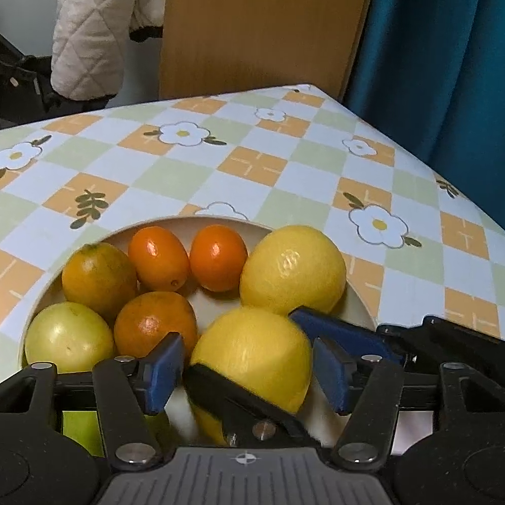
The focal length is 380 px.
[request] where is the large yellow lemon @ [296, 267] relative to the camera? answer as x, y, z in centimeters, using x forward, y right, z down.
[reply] (19.6, 2.5, 0.7)
